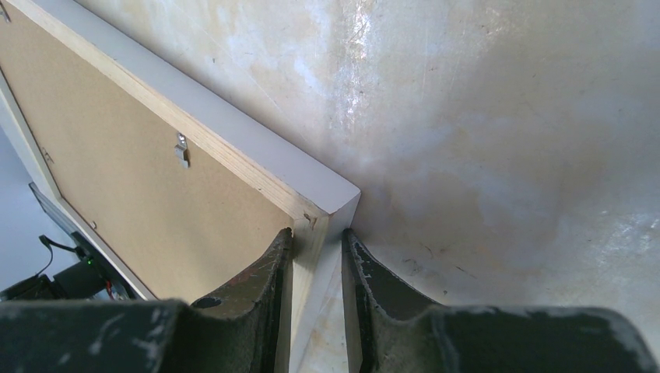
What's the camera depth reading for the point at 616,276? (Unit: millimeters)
90 mm
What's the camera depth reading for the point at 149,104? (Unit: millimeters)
166 mm
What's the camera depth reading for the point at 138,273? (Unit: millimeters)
391 mm
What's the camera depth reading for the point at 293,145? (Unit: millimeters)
143 mm
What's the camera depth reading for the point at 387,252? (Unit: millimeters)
141 mm
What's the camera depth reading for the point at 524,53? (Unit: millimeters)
80 mm
